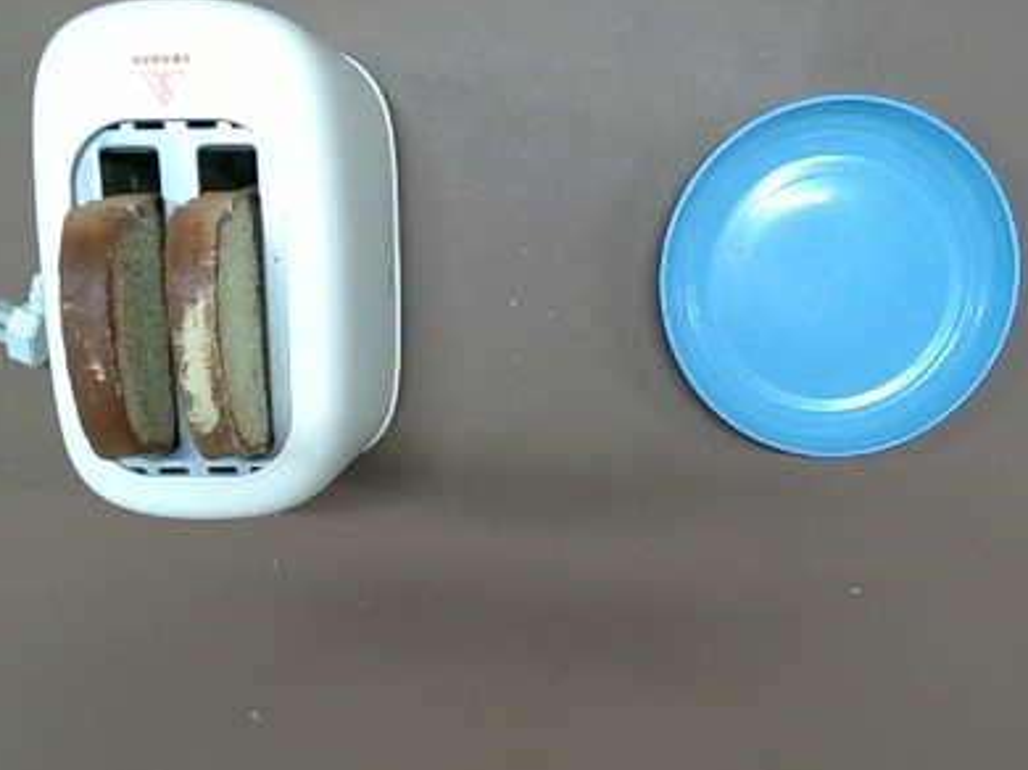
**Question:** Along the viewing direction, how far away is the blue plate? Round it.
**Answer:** Approx. 22 inches.

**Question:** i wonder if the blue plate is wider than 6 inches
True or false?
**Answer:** True.

